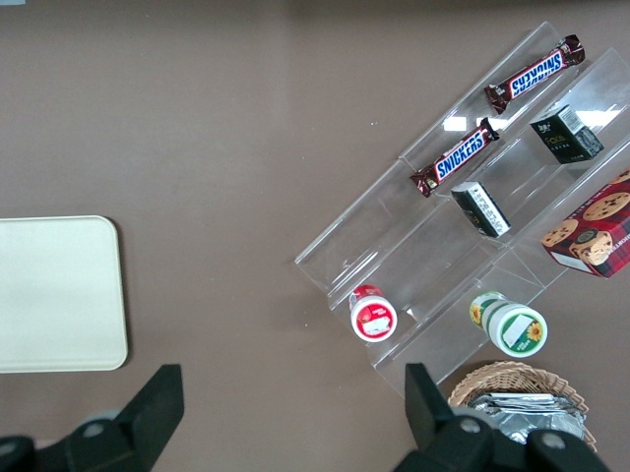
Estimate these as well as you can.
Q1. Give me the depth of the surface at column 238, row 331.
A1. 64.0 cm.

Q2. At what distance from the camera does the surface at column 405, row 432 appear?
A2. 65.8 cm.

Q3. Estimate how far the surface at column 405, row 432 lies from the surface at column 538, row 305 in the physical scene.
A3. 30.2 cm.

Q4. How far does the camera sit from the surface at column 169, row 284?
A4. 63.4 cm.

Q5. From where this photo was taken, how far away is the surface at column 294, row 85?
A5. 59.7 cm.

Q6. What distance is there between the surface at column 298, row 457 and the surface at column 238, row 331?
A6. 24.1 cm.

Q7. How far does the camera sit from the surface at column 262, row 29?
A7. 58.9 cm.

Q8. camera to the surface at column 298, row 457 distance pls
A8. 66.6 cm.

